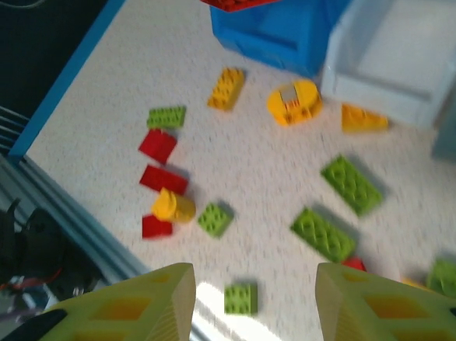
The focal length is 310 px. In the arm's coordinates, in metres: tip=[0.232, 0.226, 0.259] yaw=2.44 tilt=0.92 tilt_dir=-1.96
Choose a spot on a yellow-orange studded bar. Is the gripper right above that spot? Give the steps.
Yellow-orange studded bar: at (226, 88)
Where the gripper would land: (345, 286)
Error right in the image ~ -0.125 m
Error up in the image ~ 0.257 m
Image right, in the arm's axes = (cos(yaw), sin(yaw)) = (cos(2.44), sin(2.44)) = (-0.764, 0.645)
Image up, in the arm's axes = (-sin(yaw), cos(yaw)) = (-0.645, -0.764)
Move = error right * image right + error up * image up = -0.125 * (-0.764, 0.645) + 0.257 * (-0.645, -0.764) = (-0.070, -0.277) m
Target = tip + move = (0.232, 0.226) + (-0.070, -0.277) = (0.162, -0.051) m
Length of the move = sqrt((-0.070)**2 + (-0.277)**2) = 0.286 m
Lined up (within 0.02 m)? 0.286 >= 0.02, so no
